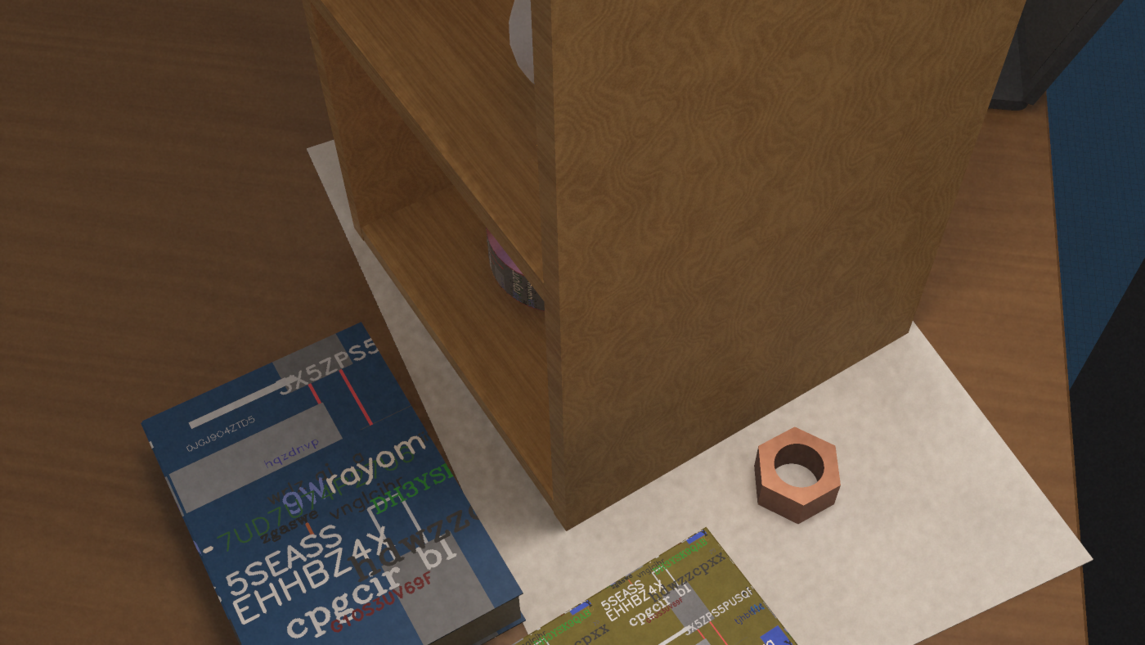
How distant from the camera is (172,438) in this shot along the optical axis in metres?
0.631

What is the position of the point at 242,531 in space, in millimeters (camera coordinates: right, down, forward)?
(-155, 98, 601)

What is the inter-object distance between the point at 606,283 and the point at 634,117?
0.276 feet

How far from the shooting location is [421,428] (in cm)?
63.3

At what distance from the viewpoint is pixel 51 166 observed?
2.568ft

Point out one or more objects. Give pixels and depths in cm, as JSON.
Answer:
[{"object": "book", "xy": [330, 507], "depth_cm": 60.8}]

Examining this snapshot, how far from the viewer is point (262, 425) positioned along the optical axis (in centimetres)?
63.5

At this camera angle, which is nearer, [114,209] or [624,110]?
[624,110]

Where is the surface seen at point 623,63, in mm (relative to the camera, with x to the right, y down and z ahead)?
(16, -81, 401)

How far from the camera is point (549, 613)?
610mm

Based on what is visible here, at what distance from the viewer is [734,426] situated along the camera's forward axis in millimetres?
660

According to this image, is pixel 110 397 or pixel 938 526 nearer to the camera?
pixel 938 526

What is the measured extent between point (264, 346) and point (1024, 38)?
509 mm

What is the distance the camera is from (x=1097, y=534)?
1537mm

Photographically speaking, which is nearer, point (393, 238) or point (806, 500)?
point (806, 500)

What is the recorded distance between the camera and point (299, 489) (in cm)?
61.4

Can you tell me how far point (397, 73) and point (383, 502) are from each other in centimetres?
20.2

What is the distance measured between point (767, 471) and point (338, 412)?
0.707 feet
